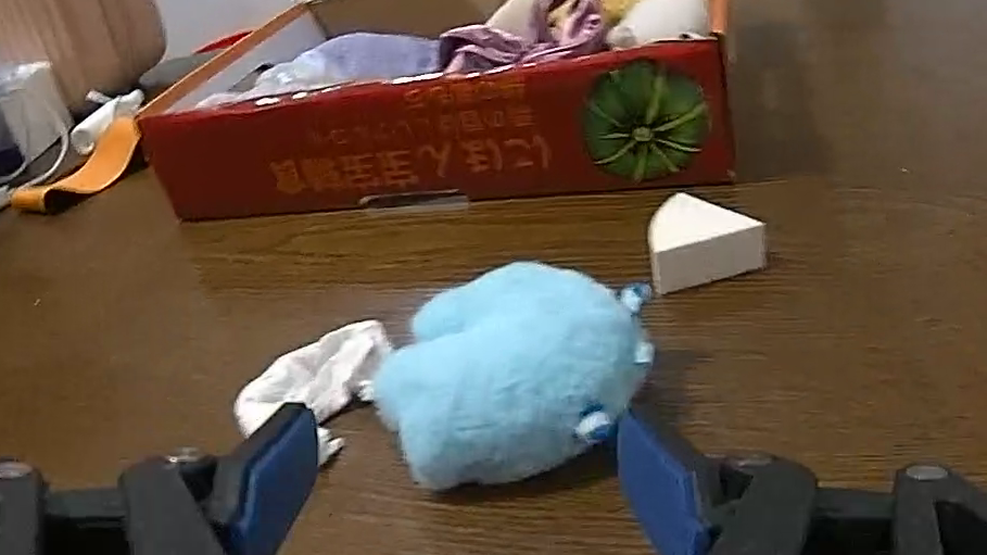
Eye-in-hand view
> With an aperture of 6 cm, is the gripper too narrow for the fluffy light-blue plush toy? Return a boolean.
True
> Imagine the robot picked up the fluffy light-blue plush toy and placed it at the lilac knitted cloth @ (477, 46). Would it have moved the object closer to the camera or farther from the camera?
Farther.
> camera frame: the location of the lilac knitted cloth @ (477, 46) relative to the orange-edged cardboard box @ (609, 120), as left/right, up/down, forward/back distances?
Left: 6 cm, up: 6 cm, forward: 13 cm.
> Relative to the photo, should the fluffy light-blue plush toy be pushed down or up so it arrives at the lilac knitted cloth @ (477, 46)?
Up.
